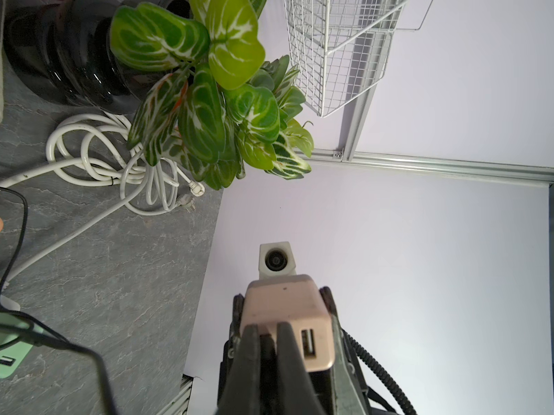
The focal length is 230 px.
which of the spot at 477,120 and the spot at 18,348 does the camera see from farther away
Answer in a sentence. I think the spot at 477,120.
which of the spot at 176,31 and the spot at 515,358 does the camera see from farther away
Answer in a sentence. I think the spot at 515,358.
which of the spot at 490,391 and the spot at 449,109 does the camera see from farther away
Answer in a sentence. I think the spot at 490,391.
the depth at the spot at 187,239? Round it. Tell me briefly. Looks like 58 centimeters.
